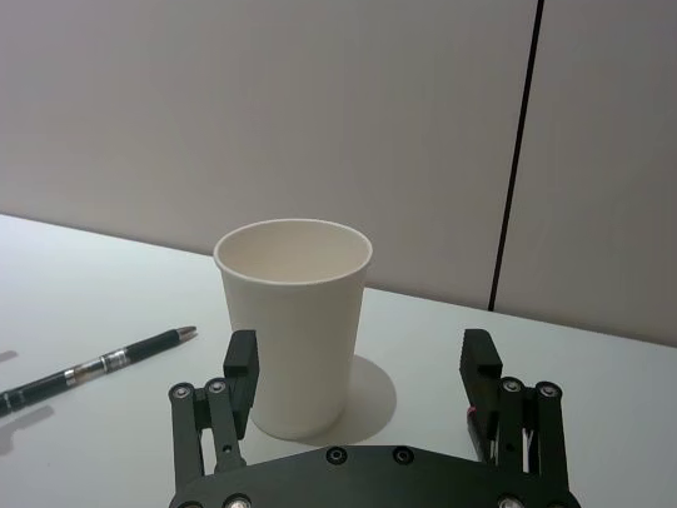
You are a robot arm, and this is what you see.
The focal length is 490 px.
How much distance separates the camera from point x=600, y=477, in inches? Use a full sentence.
From where the picture was taken, point x=600, y=477 is about 11.0 in away.
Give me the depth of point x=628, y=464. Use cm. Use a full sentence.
Along the camera's viewing axis, point x=628, y=464 is 28.7 cm out.
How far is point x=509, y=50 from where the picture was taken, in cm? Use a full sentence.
Measured from the camera, point x=509, y=50 is 35.1 cm away.
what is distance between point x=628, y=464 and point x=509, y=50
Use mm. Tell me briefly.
Straight-line distance, point x=628, y=464 to point x=509, y=50: 279 mm.
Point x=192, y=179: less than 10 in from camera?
no
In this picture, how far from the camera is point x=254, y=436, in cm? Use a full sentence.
Measured from the camera, point x=254, y=436 is 29.9 cm away.
